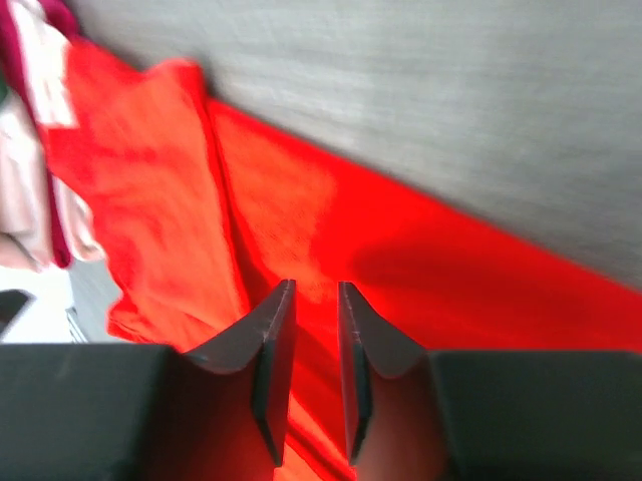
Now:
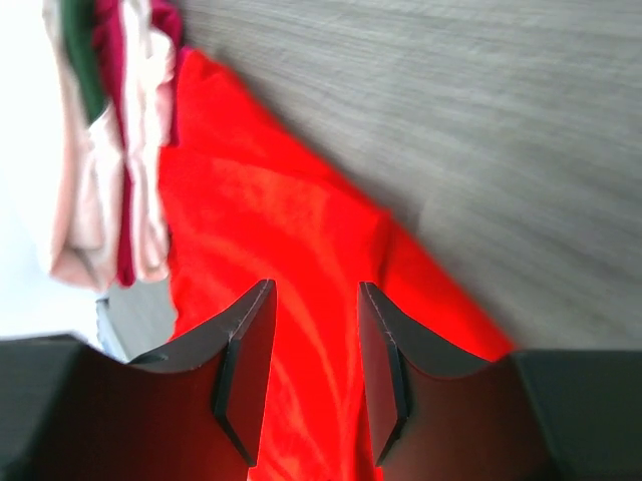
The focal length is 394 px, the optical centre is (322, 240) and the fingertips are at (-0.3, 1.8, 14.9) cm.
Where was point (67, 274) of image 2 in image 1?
[2, 258]
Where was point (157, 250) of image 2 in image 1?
[89, 230]
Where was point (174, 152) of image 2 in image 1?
[65, 132]
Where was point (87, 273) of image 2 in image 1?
[24, 256]
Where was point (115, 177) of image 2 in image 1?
[35, 165]
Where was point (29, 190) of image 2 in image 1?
out of view
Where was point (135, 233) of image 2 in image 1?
[64, 216]
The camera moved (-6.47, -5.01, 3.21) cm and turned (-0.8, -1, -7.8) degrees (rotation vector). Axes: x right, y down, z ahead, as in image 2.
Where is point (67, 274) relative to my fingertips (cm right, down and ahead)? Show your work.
Same point in image 1: (2, 258)
Lens distortion: small
With the camera's turn undone = (2, 258) rotated by (0.8, 1, 7.8) degrees = (14, 210)
Parallax in y = 210 - 274 = -64 px
Pixels from centre = 210 - 240 = -30 px
Depth = (focal length · move down - pixels from centre · move ahead) / parallax = (394 · (-5.01) - (-30) · 3.21) / (-64) = (-1973.94 - (-96.3)) / (-64) = -1877.64 / (-64) = 29.3 cm
Right of the camera ≈ -19.2 cm
Down from the camera ≈ 2.6 cm
From the fingertips = (right, down, depth) - fingertips = (-19.2, 2.6, 29.3) - (-0.3, 1.8, 14.9) = (-18.9, 0.8, 14.4) cm
Between the fingers? no
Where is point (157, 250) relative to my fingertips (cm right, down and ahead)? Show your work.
Same point in image 1: (89, 230)
Lens distortion: small
With the camera's turn undone = (89, 230) rotated by (0.8, 1, 7.8) degrees = (102, 194)
Parallax in y = 194 - 250 = -56 px
Pixels from centre = 194 - 240 = -46 px
Depth = (focal length · move down - pixels from centre · move ahead) / parallax = (394 · (-5.01) - (-46) · 3.21) / (-56) = (-1973.94 - (-147.66)) / (-56) = -1826.28 / (-56) = 32.6 cm
Right of the camera = (x - centre x) · depth / focal length = (157 - 322) · 32.6 / 394 = -13.7 cm
Down from the camera = (y - centre y) · depth / focal length = (250 - 240) · 32.6 / 394 = 0.8 cm
From the fingertips = (right, down, depth) - fingertips = (-13.7, 0.8, 32.6) - (-0.3, 1.8, 14.9) = (-13.4, -1.0, 17.7) cm
Between the fingers? no
